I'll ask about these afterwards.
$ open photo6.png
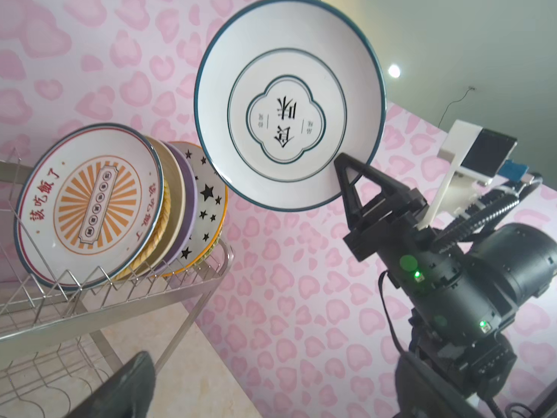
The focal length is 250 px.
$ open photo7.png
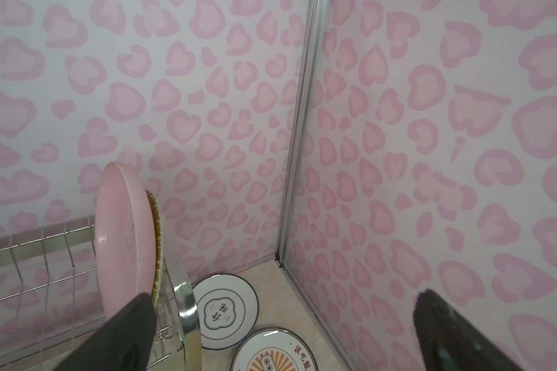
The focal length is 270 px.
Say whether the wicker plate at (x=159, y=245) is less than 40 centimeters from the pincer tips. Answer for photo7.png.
yes

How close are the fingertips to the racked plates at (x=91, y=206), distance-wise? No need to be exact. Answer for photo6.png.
33 centimeters

